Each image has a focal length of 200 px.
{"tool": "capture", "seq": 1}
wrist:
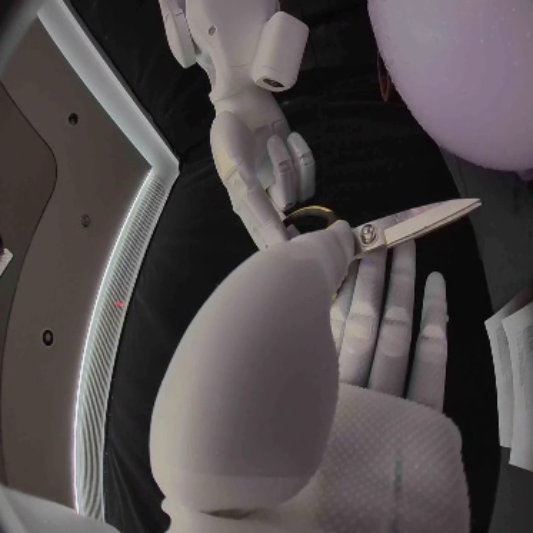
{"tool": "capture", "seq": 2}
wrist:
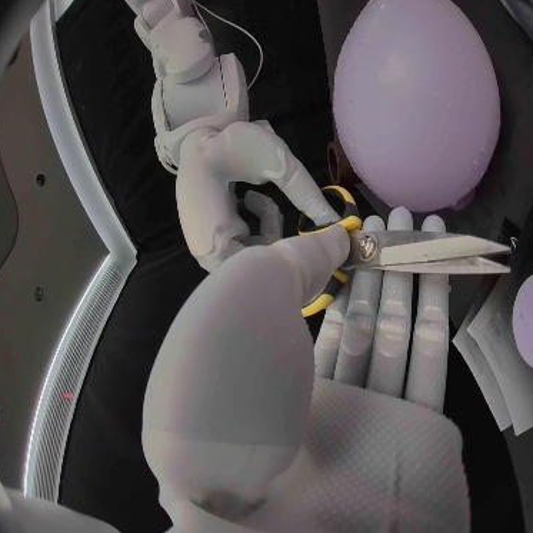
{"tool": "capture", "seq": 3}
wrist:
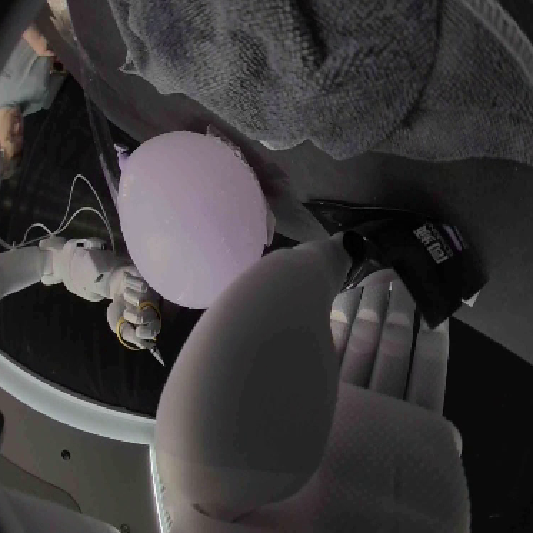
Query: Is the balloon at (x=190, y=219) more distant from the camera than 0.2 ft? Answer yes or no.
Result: Yes.
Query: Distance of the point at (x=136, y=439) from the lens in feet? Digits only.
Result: 3.6
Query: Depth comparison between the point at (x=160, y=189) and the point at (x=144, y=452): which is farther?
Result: point at (x=144, y=452)
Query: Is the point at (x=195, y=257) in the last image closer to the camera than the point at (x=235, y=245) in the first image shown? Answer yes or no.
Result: Yes.
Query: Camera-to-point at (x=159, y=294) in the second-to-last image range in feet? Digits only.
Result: 3.6
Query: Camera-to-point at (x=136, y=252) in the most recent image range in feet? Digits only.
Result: 0.6
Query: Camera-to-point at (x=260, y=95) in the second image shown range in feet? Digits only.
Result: 3.2
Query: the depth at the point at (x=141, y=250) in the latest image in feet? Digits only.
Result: 0.6
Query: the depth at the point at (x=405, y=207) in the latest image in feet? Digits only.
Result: 0.3
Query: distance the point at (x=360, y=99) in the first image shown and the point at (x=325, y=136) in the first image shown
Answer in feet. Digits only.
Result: 1.1
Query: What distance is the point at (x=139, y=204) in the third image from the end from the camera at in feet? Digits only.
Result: 4.1
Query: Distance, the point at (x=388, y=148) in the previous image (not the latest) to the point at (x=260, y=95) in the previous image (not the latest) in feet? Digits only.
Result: 3.7
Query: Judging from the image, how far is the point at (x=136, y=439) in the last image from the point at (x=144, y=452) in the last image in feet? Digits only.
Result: 0.3
